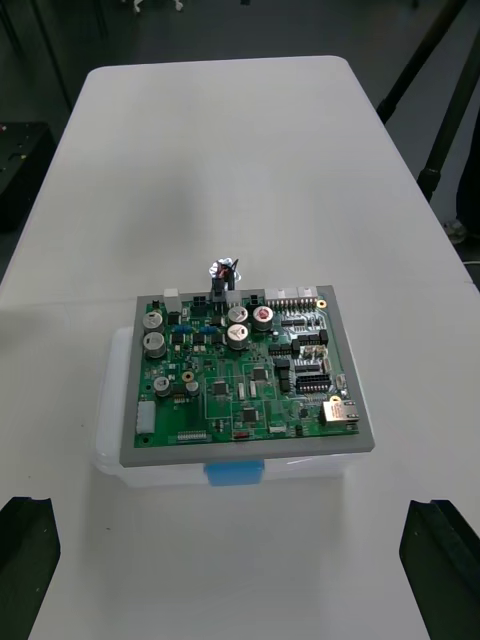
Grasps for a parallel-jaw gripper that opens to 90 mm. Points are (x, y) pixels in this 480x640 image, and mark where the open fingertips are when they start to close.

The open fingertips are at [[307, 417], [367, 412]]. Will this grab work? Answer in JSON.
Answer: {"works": true}

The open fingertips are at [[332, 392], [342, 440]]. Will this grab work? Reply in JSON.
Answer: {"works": true}

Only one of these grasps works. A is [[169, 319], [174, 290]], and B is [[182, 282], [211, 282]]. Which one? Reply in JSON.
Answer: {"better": "A", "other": "misses"}

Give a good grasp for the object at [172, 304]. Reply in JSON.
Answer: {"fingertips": [[165, 318], [181, 292]]}

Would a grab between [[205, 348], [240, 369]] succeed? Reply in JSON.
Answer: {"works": false, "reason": "misses"}

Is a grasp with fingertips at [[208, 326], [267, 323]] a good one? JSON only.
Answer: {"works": false, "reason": "blocked"}

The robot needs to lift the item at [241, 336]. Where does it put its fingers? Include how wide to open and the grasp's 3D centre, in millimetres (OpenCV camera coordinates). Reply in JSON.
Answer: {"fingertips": [[239, 300], [241, 364]], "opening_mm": 69, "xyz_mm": [6, 9, 352]}

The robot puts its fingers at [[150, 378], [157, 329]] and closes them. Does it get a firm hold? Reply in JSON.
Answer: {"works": false, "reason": "blocked"}

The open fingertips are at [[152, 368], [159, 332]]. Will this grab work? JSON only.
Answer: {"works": false, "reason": "blocked"}

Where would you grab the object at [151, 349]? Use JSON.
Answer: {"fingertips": [[134, 350], [178, 348]]}

